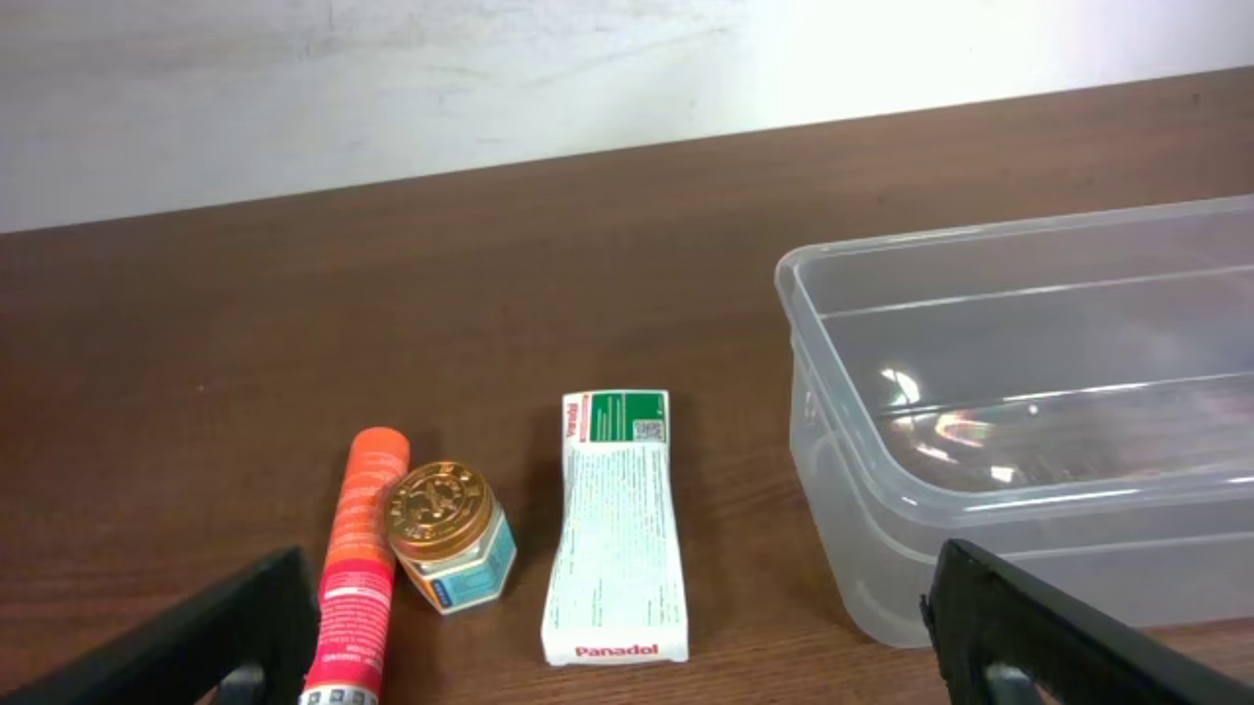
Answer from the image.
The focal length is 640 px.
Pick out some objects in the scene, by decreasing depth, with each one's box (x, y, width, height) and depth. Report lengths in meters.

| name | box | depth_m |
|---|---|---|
| clear plastic container | [776, 196, 478, 450] | 0.312 |
| red orange tube | [300, 427, 110, 278] | 0.236 |
| small glass jar | [384, 462, 131, 153] | 0.233 |
| white Panadol box | [541, 390, 147, 276] | 0.225 |

